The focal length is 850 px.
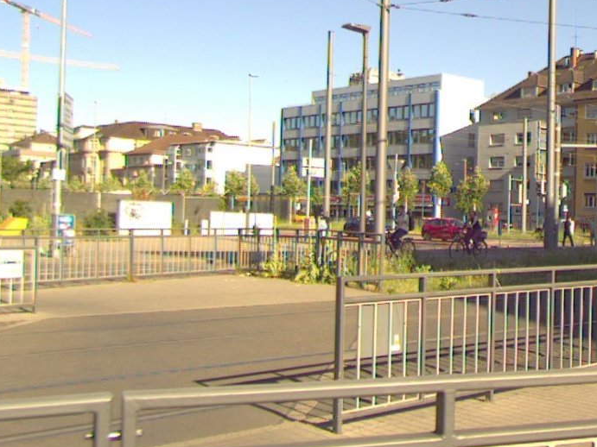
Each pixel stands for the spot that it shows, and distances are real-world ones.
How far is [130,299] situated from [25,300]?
4.32 ft

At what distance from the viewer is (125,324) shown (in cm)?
1085

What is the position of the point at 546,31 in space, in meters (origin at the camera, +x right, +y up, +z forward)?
(11.70, 8.79, 38.71)

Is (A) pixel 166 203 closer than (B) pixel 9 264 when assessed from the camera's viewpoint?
No

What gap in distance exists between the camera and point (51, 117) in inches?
1064

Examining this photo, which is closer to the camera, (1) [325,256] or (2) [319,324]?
(2) [319,324]

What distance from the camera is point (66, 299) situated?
12.9m

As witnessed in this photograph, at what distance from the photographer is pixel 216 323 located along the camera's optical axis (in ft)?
34.9

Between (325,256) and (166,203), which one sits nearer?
(325,256)

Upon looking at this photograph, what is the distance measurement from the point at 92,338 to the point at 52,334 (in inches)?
23.7

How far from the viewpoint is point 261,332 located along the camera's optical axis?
391 inches

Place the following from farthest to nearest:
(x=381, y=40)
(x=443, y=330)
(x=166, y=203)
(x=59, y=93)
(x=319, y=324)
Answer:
1. (x=166, y=203)
2. (x=59, y=93)
3. (x=381, y=40)
4. (x=319, y=324)
5. (x=443, y=330)

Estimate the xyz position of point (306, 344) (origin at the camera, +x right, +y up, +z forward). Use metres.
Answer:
(0.12, -1.20, 9.06)

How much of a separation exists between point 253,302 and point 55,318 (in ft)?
9.04

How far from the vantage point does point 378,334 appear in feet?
18.1

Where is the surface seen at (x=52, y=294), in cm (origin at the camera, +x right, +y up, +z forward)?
(-349, -100, 1363)

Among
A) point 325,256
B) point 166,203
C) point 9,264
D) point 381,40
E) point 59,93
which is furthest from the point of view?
point 166,203

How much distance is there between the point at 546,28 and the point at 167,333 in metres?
33.2

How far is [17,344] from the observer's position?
932 cm

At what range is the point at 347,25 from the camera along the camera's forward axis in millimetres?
15797

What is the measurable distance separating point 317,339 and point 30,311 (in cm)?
409

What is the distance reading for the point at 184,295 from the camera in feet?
44.0

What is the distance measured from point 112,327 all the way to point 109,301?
240 cm
